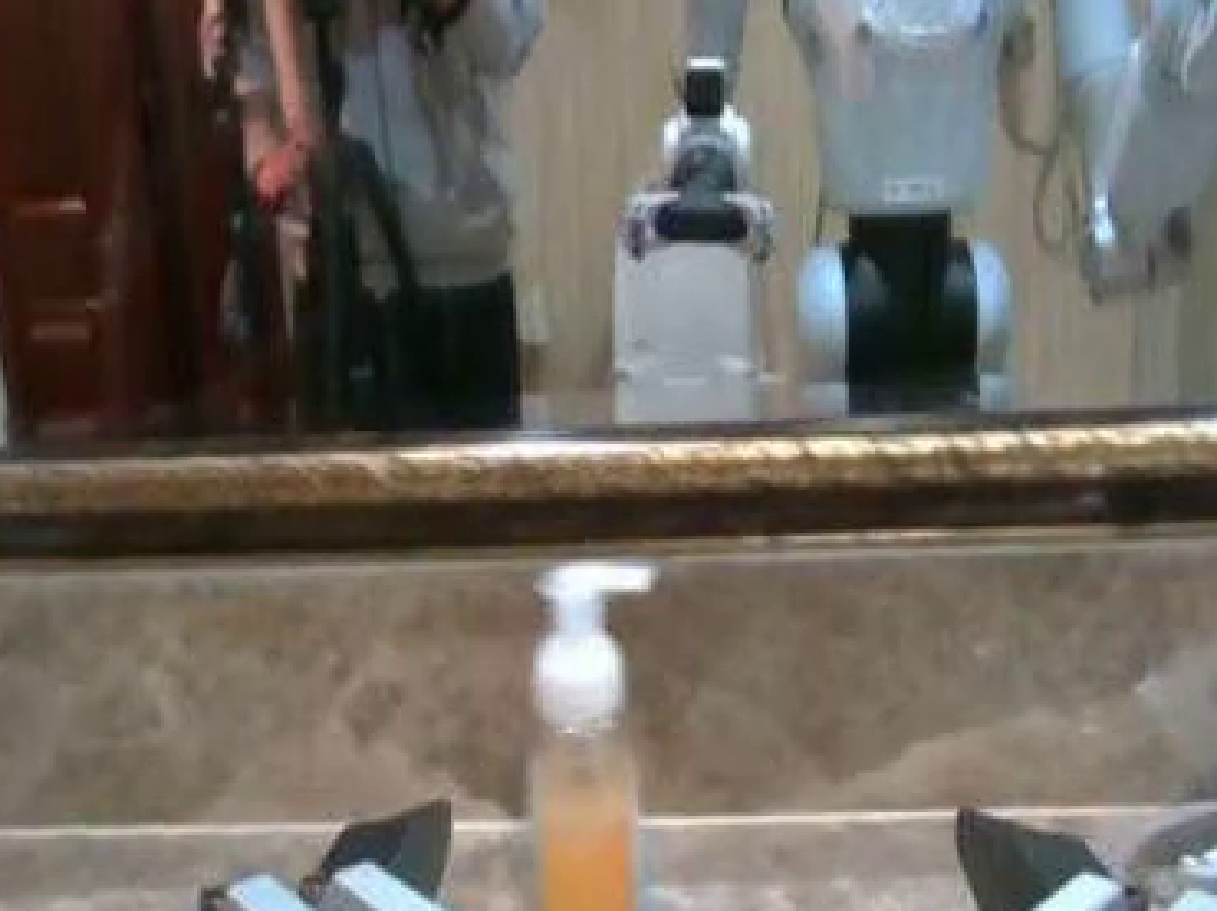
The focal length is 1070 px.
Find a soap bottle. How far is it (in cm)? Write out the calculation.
Position in the image: (583, 767)
Edges: (533, 755), (632, 760)
Apparent size = √((632 - 533)² + (760 - 755)²) = 99 px
Real size ≈ 3.8 cm
Distance = focal length · real size / apparent size = 1070 · 3.8 / 99 = 41.1 cm
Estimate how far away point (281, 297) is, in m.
1.244
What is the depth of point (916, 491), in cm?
47.2
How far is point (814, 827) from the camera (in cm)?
50.3
